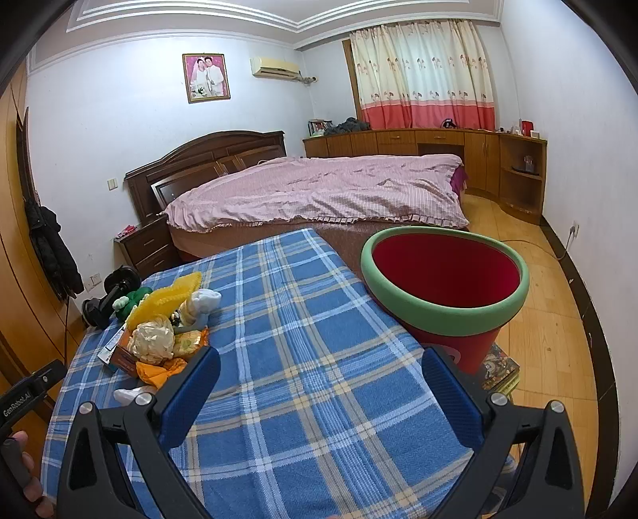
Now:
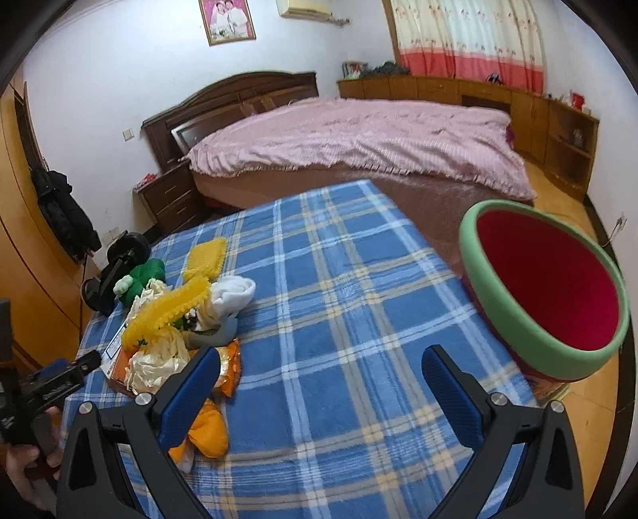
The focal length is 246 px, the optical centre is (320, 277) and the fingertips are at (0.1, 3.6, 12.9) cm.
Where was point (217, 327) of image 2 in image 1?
[194, 321]
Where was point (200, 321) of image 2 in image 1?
[182, 321]
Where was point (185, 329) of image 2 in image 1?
[171, 323]
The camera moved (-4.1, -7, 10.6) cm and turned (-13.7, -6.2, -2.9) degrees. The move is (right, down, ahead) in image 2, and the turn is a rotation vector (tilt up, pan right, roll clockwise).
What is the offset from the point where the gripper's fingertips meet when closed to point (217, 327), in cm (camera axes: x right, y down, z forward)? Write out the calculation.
Match in image 1: (194, 321)
Lens distortion: significant, but it mostly cancels in the depth
With the camera's turn undone = (194, 321) rotated by (13.7, 6.2, 2.9) degrees = (227, 256)
Shift in y = 256 − 327 = -71 px
Pixels from centre = 256 − 277 = -21 px
Depth = (focal length × move down − pixels from centre × move ahead) ÷ shift = (246 × (-7) − (-21) × 10.6) ÷ (-71) = (-1722 − (-222.6)) ÷ (-71) = -1499.4 ÷ (-71) = 21.1 cm
Right of the camera ≈ -9.5 cm
Down from the camera ≈ 4.6 cm
Offset = (right, down, depth) − fingertips = (-9.5, 4.6, 21.1) − (0.1, 3.6, 12.9) = (-9.6, 1.0, 8.2) cm
Between the fingers? no
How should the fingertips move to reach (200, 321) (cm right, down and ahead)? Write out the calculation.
Match in image 1: (182, 321)
Lens distortion: significant, but it mostly cancels in the depth
With the camera's turn undone = (182, 321) rotated by (13.7, 6.2, 2.9) degrees = (216, 255)
Shift in y = 255 − 321 = -66 px
Pixels from centre = 255 − 277 = -22 px
Depth = (focal length × move down − pixels from centre × move ahead) ÷ shift = (246 × (-7) − (-22) × 10.6) ÷ (-66) = (-1722 − (-233.2)) ÷ (-66) = -1488.8 ÷ (-66) = 22.6 cm
Right of the camera ≈ -12.2 cm
Down from the camera ≈ 4.5 cm
Offset = (right, down, depth) − fingertips = (-12.2, 4.5, 22.6) − (0.1, 3.6, 12.9) = (-12.3, 0.9, 9.7) cm
Between the fingers? no
